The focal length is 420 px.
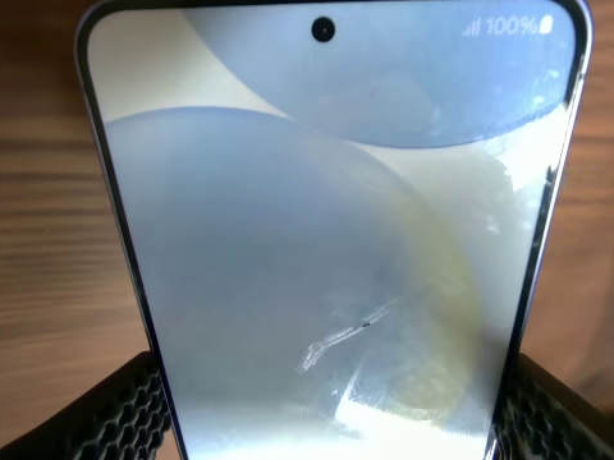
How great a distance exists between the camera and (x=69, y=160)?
0.369ft

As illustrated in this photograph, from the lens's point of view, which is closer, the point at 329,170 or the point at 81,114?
the point at 329,170

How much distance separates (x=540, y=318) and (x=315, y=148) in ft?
0.79

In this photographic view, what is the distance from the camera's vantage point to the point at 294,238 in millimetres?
72

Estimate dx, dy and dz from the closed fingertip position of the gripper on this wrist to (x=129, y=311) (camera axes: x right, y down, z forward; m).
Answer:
(-0.067, -0.004, 0.059)

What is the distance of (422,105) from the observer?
62mm

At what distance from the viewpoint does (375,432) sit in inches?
3.60

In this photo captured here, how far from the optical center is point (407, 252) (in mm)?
72

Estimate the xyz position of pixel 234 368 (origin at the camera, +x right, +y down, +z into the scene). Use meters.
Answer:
(-0.015, 0.029, 0.086)

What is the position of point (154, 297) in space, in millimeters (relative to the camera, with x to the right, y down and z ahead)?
(-29, 13, 79)

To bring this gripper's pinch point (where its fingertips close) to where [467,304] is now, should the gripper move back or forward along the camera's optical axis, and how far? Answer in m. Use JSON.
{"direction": "back", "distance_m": 0.019}

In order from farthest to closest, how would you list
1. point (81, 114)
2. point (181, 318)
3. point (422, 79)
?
point (81, 114), point (181, 318), point (422, 79)

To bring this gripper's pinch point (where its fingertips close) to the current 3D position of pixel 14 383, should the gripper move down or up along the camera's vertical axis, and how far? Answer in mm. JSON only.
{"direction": "down", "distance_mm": 26}

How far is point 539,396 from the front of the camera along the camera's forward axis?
0.07 metres

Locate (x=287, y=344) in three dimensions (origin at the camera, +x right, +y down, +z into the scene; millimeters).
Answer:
(-4, 23, 82)

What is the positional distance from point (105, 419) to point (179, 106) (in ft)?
0.17

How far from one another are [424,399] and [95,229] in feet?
0.34

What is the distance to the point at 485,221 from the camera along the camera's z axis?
6.9 centimetres

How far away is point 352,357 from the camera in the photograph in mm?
83

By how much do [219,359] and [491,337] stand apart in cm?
5.4

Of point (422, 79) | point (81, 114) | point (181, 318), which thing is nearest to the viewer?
point (422, 79)

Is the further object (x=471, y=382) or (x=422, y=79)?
(x=471, y=382)

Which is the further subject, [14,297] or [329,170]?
[14,297]

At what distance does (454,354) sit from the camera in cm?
8.1

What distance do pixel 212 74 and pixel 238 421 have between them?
0.239 feet

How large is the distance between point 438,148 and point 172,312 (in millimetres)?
57

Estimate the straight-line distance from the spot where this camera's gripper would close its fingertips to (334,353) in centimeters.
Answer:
1.6
